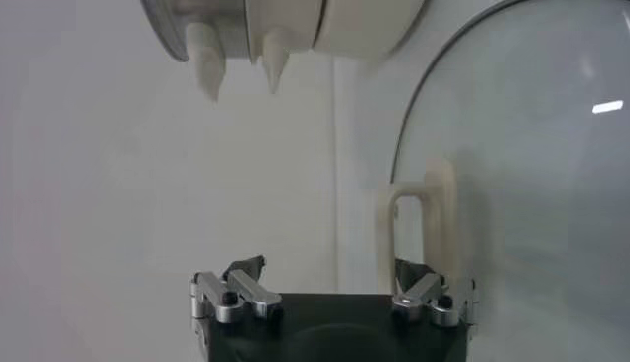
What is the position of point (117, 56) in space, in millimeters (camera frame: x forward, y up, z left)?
(553, 213, 337)

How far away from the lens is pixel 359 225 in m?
0.482

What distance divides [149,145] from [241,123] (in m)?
0.164

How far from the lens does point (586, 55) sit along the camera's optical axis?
14.5 cm

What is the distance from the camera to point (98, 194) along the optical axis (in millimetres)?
561

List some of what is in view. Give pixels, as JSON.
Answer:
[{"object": "handle", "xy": [419, 226]}]

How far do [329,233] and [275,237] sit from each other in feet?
0.336

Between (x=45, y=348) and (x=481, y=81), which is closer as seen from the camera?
(x=481, y=81)

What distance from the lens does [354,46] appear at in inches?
11.98

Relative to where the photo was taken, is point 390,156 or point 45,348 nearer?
point 390,156

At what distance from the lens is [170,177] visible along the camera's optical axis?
575 millimetres

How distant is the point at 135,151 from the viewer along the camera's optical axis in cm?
56.5

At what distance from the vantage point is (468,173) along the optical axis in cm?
22.9

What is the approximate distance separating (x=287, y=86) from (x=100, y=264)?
0.455m

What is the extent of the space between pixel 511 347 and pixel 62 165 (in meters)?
0.668

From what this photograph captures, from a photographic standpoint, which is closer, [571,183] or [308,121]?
[571,183]

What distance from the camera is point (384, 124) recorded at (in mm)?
370

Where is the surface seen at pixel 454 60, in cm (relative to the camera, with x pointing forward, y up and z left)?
(23.7, 8.7, -10.2)
